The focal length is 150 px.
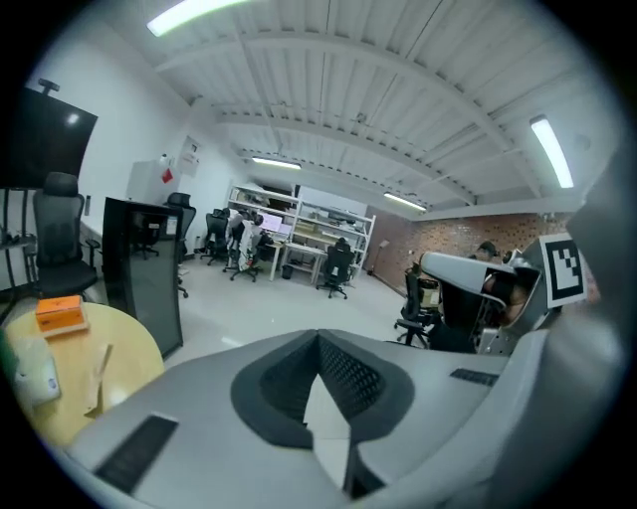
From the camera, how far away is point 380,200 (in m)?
6.95

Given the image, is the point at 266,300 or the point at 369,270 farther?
the point at 369,270

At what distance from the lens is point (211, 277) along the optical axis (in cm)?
343.5

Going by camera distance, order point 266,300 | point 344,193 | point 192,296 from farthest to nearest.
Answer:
point 344,193, point 266,300, point 192,296

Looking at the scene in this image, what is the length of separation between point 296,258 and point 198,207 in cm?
432.8

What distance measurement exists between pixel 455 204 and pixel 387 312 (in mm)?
5044

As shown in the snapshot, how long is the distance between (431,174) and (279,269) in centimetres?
626.9

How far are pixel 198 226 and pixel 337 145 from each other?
5.26 metres

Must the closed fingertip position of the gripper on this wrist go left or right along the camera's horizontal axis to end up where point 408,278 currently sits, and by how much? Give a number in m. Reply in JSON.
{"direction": "right", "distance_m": 1.852}

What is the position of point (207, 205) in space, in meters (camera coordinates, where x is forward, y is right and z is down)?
(4.373, -4.031, -1.579)

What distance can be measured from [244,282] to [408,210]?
311.55 inches

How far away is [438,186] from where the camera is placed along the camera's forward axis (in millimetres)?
4323

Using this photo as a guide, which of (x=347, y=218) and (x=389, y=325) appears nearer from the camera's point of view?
(x=389, y=325)

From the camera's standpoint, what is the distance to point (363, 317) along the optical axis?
12.184ft

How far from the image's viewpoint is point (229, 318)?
2.31 meters

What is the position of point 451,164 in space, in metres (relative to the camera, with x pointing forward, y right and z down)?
(2.977, 3.474, -2.328)

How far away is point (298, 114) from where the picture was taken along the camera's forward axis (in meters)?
3.03

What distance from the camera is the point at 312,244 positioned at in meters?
6.74

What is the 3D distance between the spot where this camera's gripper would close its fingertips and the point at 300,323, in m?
3.13

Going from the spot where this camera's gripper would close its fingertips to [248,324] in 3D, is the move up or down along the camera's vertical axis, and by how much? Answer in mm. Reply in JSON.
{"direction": "down", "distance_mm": 1277}

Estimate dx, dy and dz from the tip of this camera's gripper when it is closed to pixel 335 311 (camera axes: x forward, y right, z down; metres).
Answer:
(3.596, 0.331, 1.543)

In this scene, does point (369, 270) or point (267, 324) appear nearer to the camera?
point (267, 324)

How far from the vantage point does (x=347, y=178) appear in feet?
20.34

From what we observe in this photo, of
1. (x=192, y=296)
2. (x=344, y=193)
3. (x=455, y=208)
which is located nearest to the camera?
(x=192, y=296)

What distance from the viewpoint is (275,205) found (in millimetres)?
7219

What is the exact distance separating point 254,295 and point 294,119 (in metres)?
4.73

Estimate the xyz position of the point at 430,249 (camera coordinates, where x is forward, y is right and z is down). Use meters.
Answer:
(5.854, 4.796, -0.055)
